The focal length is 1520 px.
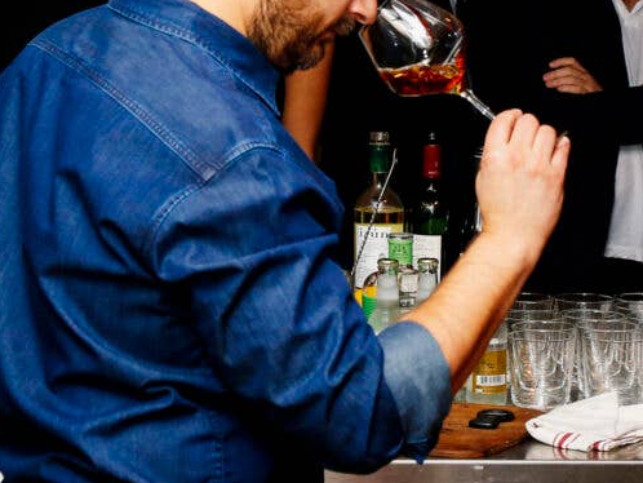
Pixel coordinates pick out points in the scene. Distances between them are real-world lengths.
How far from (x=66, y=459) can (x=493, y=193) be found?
17.8 inches

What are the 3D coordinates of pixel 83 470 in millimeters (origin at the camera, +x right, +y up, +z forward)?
(-211, -202, 1361)

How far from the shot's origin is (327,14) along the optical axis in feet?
4.38

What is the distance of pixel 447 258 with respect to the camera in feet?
9.48

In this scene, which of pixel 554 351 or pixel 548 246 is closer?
pixel 554 351

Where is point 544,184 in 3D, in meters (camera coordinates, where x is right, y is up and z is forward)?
(0.21, 0.05, 1.40)

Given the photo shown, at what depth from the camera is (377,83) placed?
3432 millimetres

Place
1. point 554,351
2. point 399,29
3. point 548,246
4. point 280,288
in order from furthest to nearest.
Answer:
1. point 548,246
2. point 554,351
3. point 399,29
4. point 280,288

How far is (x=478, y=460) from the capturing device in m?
2.00

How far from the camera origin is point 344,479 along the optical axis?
6.53 feet

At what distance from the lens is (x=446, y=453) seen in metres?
2.01

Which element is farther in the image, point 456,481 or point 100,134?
point 456,481

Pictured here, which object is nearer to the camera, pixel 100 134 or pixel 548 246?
pixel 100 134

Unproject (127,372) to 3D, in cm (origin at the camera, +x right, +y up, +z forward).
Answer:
(-16, -11, 129)

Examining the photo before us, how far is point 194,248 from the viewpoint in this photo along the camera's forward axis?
3.96ft

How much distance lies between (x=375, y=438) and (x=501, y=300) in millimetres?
189

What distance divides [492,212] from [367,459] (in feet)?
0.90

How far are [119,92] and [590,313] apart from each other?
3.94ft

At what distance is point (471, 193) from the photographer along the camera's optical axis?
3.18 metres

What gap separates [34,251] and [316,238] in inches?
10.4

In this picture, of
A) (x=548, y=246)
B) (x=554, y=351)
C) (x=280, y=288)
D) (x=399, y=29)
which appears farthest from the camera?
(x=548, y=246)

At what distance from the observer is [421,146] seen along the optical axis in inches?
130

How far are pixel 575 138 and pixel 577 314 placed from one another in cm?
94
